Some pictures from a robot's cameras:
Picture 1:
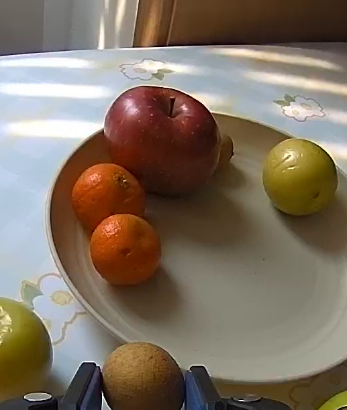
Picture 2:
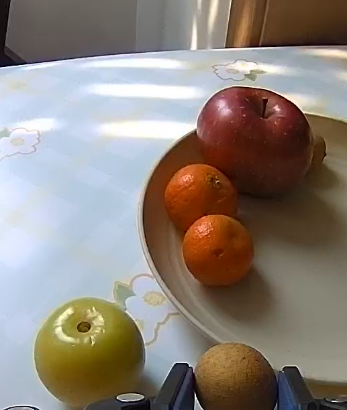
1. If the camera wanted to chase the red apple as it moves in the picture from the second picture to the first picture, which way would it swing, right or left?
Left
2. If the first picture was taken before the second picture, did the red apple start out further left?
Yes
